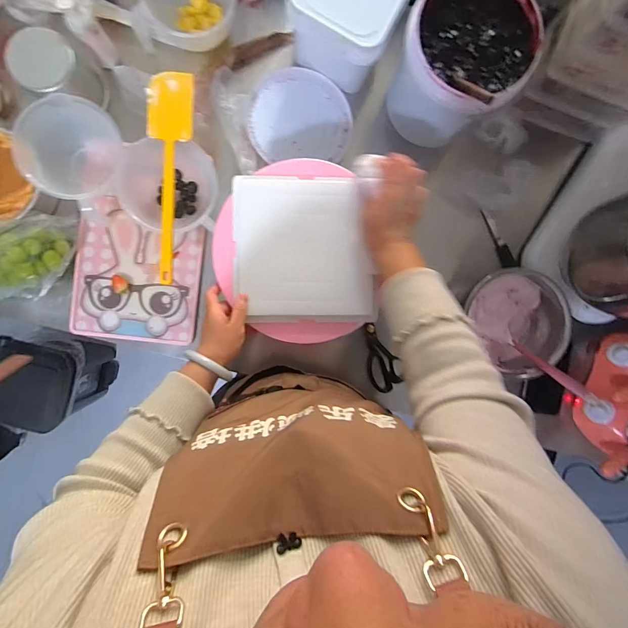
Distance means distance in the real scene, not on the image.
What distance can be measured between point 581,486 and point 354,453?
956 millimetres

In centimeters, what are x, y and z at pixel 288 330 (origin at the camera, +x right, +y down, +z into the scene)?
(-4.1, 2.8, 58.0)

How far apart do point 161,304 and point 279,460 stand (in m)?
0.463

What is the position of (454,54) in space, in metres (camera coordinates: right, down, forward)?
(0.224, -0.414, 0.569)

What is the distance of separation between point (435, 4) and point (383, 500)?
69.3cm

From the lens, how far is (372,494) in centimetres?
26.4

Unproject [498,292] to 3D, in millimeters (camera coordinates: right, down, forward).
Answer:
(344, -40, 667)

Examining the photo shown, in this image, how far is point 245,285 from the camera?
0.563m

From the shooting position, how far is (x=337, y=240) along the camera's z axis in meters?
0.554

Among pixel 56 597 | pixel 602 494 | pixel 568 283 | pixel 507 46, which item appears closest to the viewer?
pixel 56 597

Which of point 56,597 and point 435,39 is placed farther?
point 435,39

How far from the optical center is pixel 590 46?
1.782 ft

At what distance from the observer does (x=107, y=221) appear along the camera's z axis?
0.650 m

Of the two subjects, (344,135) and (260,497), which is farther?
(344,135)

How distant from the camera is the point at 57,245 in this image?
597mm

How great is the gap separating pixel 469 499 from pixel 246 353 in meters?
0.604

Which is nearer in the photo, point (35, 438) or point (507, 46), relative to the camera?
point (507, 46)

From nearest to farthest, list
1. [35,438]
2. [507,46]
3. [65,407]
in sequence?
[507,46] → [65,407] → [35,438]

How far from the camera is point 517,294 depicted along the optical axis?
0.675 meters

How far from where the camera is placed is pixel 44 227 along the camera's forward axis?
59.1 cm

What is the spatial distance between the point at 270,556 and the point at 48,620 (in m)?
0.134

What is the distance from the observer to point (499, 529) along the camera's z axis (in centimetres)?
22.5

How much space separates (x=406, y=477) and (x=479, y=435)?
9.4 cm
